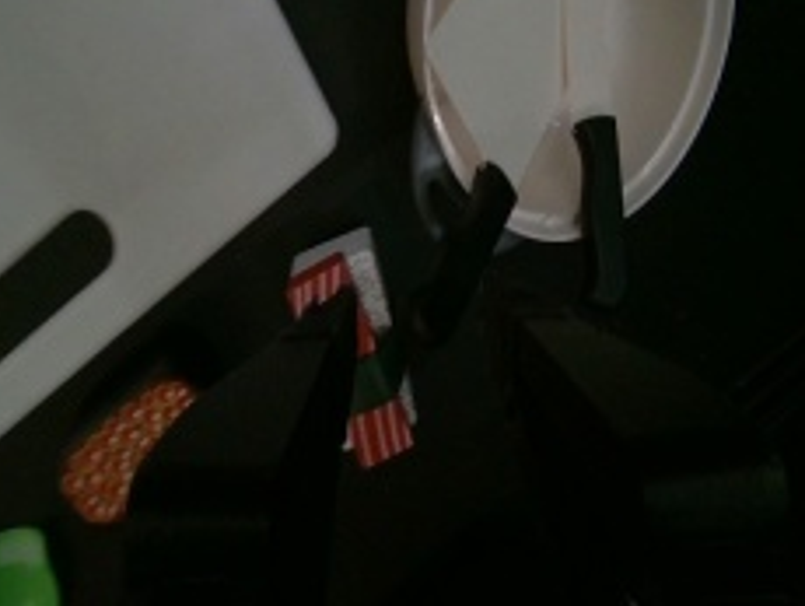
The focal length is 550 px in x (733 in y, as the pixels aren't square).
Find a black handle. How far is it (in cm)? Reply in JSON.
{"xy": [600, 141], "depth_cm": 23.6}
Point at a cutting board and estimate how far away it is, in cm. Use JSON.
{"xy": [117, 50], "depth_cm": 20.7}
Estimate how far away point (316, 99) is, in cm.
22.7
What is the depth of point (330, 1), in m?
0.22
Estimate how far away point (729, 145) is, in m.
0.29
